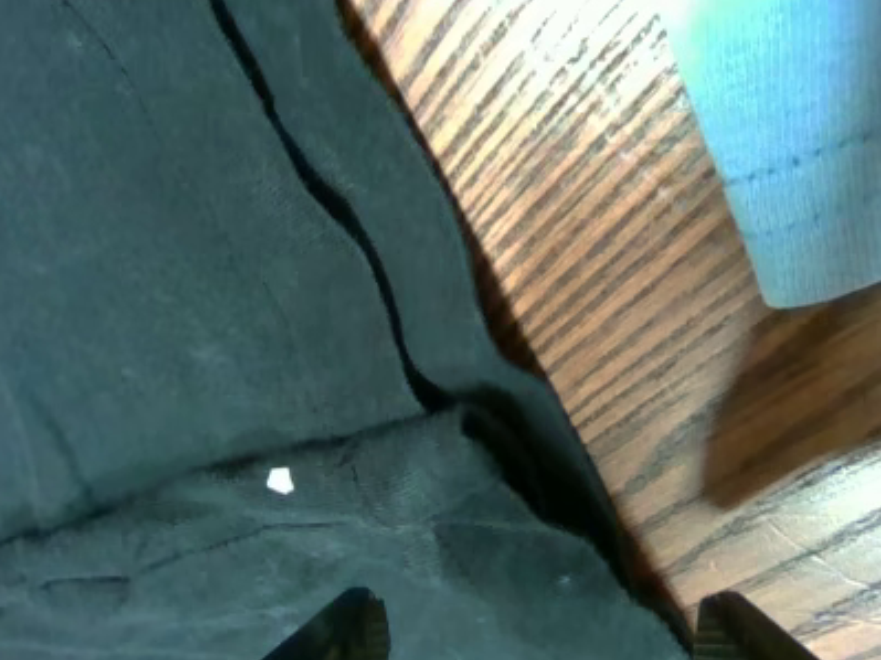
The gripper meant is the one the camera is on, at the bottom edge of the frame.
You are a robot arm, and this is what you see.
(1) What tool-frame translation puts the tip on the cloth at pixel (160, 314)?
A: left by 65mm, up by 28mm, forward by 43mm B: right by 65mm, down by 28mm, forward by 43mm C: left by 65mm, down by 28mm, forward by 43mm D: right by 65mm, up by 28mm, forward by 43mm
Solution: A
